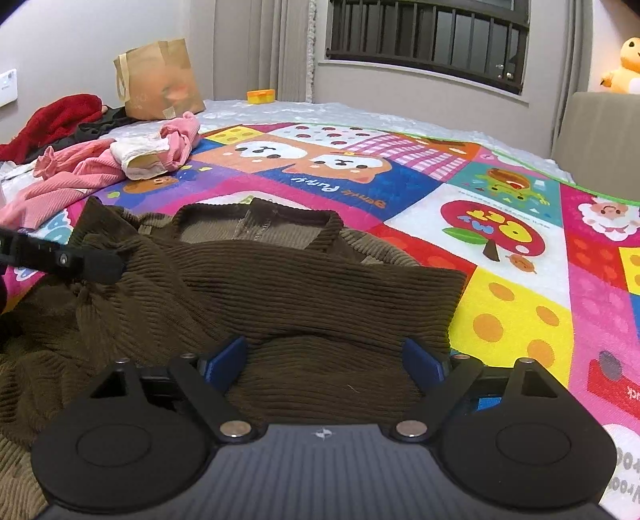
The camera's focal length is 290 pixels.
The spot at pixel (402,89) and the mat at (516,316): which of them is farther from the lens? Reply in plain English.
It would be the spot at pixel (402,89).
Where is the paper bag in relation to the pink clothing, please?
The paper bag is behind the pink clothing.
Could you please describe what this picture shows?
A two-jawed gripper is over a dark brown ribbed garment on a colourful cartoon-patterned mat, with a pile of other clothes, a paper bag and a barred window further back.
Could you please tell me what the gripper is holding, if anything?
Nothing; its jaws look open.
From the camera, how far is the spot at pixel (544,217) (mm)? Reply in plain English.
Roughly 336 mm.
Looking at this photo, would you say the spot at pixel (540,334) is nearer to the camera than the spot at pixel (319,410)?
No.
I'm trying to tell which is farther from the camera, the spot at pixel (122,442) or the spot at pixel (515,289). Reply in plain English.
That would be the spot at pixel (515,289).
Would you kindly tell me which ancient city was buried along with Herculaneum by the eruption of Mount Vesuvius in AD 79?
Pompeii was buried by that eruption.
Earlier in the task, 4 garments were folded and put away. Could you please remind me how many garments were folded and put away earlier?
4 garments were folded and put away earlier.
